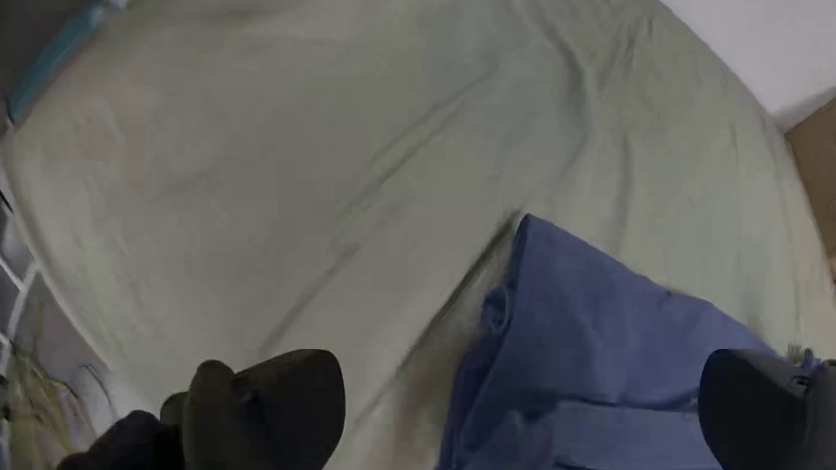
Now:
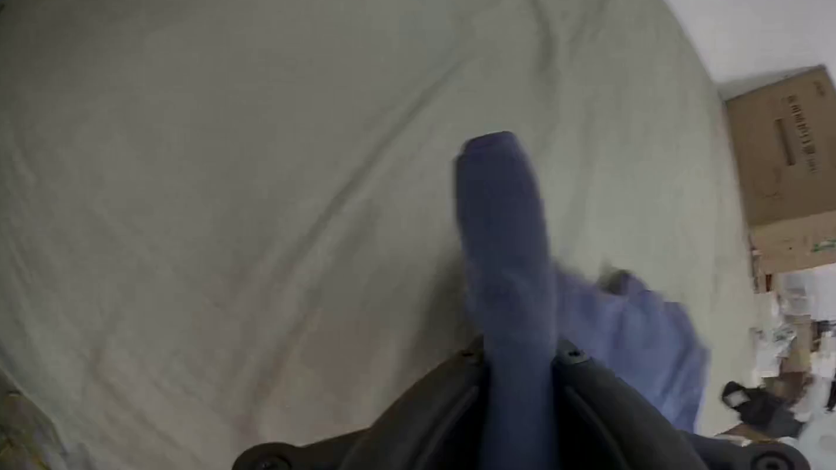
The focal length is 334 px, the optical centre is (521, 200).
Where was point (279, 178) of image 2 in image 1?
[325, 167]
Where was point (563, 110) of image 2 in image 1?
[596, 131]
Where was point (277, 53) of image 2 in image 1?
[330, 80]
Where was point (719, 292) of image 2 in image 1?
[801, 321]
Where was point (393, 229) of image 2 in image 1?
[423, 216]
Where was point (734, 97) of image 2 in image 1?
[793, 127]
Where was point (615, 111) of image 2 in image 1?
[654, 135]
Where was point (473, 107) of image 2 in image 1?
[502, 124]
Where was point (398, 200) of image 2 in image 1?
[429, 193]
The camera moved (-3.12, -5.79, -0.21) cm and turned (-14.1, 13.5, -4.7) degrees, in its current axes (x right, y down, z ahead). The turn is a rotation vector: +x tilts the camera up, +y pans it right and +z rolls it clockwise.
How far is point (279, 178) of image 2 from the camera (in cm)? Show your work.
In image 1: (325, 167)
Lens distortion: too large to triangulate
Depth by eye ≈ 13.4 cm
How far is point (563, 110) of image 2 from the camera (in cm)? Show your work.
In image 1: (596, 131)
Lens distortion: small
Corrected for the turn = (596, 131) rotated by (14.1, -13.5, 4.7) degrees = (528, 46)
Parallax in y = 46 - 110 = -64 px
Pixels from centre = 46 - 200 = -154 px
Depth = (focal length × move down - pixels from centre × move ahead) / parallax = (334 × (-5.79) - (-154) × (-0.21)) / (-64) = (-1933.86 - 32.34) / (-64) = -1966.2 / (-64) = 30.7 cm
